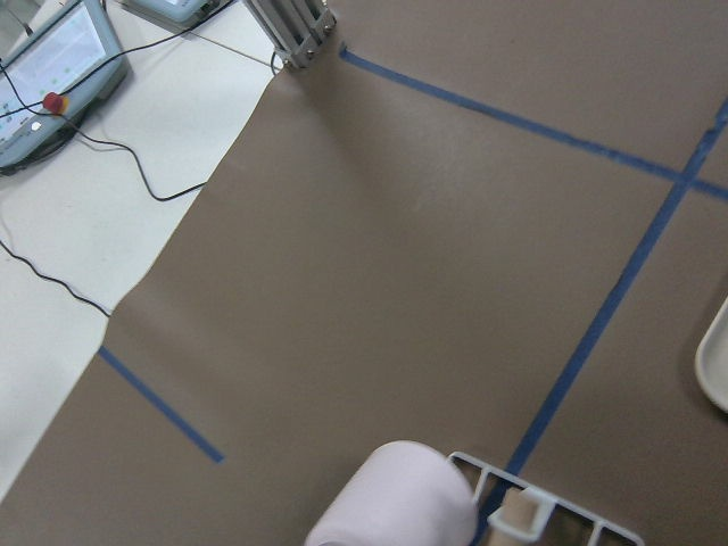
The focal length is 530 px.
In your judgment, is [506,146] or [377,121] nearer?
[506,146]

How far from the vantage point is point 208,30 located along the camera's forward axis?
79.9cm

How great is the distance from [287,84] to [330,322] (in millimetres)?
269

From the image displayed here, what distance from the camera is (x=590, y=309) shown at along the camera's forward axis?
0.396 meters

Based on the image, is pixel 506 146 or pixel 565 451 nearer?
pixel 565 451

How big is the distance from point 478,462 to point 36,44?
97.2cm

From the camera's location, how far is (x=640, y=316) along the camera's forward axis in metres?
0.383

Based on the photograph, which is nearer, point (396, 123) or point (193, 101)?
point (396, 123)

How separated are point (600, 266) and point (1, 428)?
0.781 meters

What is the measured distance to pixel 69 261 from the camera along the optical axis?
2.511ft

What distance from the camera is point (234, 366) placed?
491 mm

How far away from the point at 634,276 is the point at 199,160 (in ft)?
1.863

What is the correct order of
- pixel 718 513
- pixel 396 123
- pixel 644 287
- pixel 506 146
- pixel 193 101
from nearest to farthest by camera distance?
pixel 718 513 < pixel 644 287 < pixel 506 146 < pixel 396 123 < pixel 193 101

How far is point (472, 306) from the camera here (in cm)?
42.9

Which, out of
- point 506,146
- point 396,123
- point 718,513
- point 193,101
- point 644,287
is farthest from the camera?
point 193,101

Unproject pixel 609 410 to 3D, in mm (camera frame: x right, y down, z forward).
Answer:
(173, 95, 373)

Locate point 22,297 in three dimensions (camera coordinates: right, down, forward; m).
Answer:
(-0.508, 0.032, 0.782)

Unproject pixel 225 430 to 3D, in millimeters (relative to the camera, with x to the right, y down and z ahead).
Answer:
(-125, 139, 476)

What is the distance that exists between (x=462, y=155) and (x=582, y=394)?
8.81 inches

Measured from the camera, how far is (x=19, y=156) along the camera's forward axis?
829mm

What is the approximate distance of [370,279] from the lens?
1.536ft

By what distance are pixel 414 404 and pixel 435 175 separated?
20.1cm

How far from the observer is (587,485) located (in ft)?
1.197
